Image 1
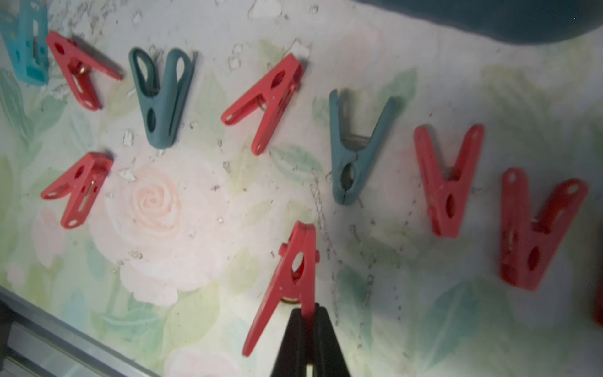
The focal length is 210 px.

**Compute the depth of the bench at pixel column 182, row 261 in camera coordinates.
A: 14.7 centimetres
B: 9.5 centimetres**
A: 14.7 centimetres

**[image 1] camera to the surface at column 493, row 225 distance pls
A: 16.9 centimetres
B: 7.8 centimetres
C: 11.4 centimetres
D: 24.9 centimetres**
C: 11.4 centimetres

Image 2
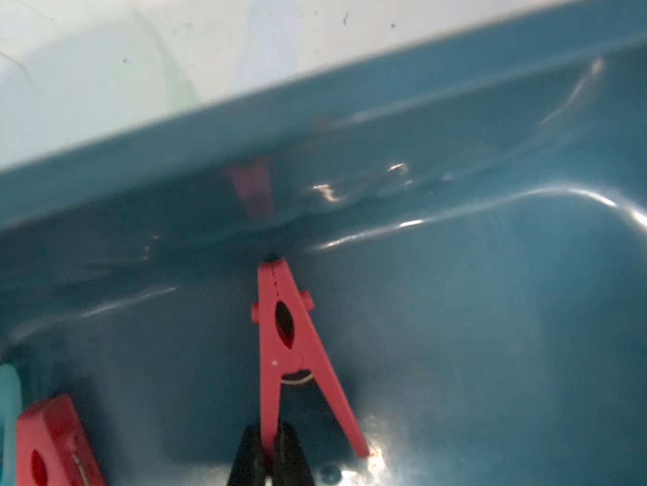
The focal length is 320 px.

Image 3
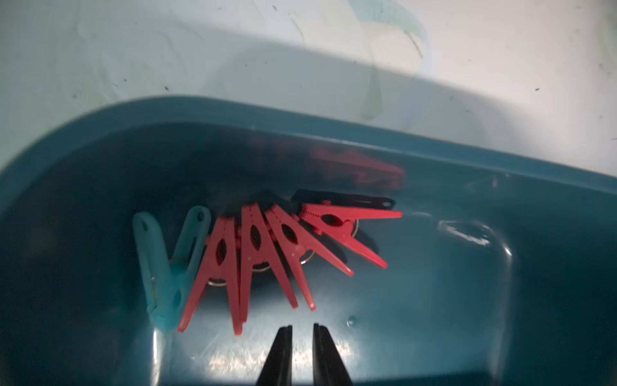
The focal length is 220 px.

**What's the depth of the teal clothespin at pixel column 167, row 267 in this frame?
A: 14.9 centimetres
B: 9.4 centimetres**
B: 9.4 centimetres

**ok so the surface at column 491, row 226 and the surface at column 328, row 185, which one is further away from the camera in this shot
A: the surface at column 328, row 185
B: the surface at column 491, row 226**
B: the surface at column 491, row 226

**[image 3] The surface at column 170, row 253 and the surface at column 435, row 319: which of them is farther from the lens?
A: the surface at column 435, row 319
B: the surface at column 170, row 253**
A: the surface at column 435, row 319

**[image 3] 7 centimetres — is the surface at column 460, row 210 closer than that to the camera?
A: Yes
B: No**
B: No

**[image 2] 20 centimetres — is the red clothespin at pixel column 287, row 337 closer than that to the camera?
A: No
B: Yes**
B: Yes

